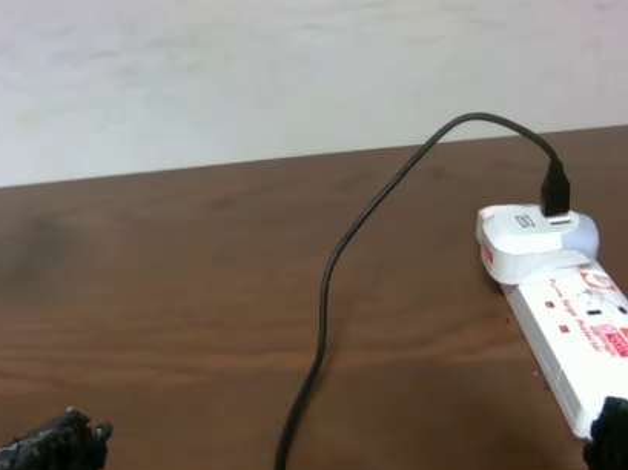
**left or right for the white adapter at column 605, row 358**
right

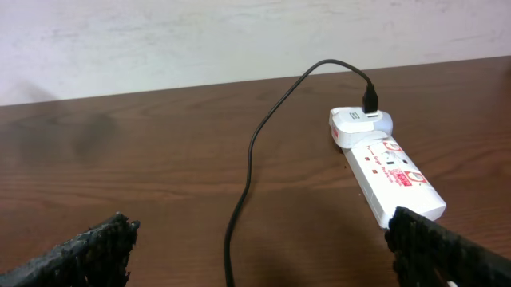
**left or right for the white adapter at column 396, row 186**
right

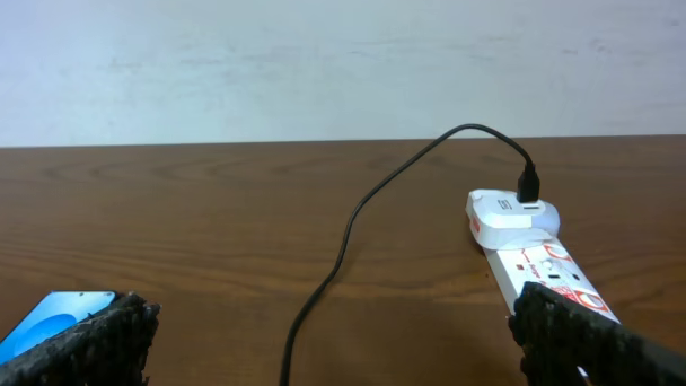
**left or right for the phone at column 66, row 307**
left

